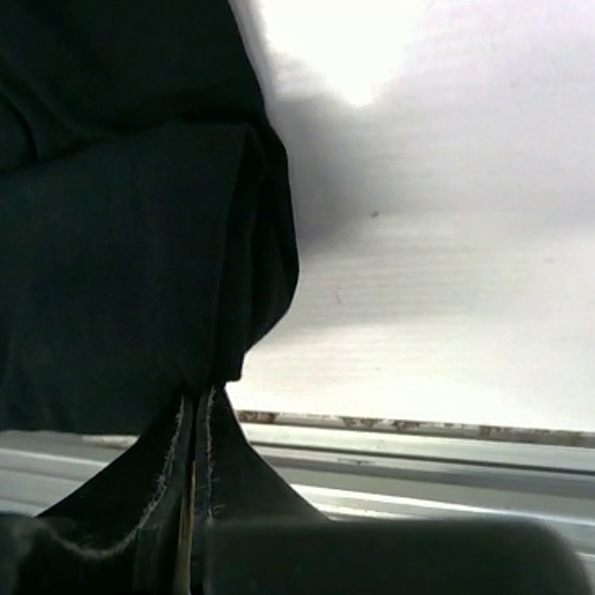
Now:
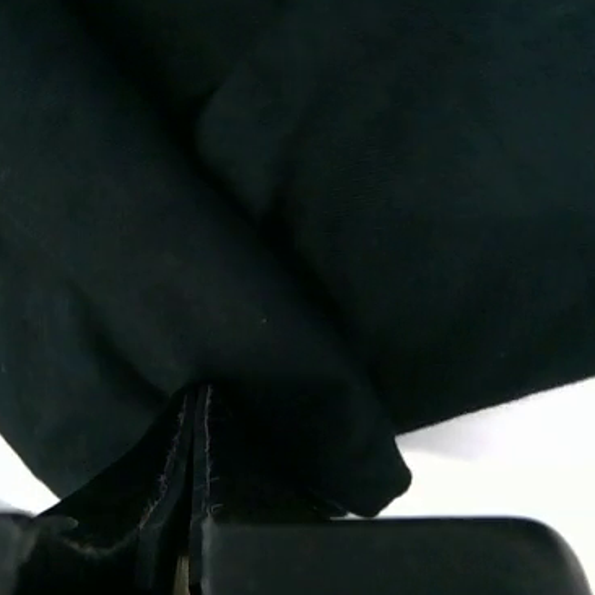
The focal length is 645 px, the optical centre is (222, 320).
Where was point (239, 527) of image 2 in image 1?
on the gripper
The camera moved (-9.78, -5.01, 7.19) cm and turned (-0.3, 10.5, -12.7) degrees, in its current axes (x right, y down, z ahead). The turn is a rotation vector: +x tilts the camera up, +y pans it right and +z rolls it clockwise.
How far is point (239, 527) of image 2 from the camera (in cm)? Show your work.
Match in image 1: it moves with the camera, so can't triangulate
Estimated depth ≈ 3.4 cm
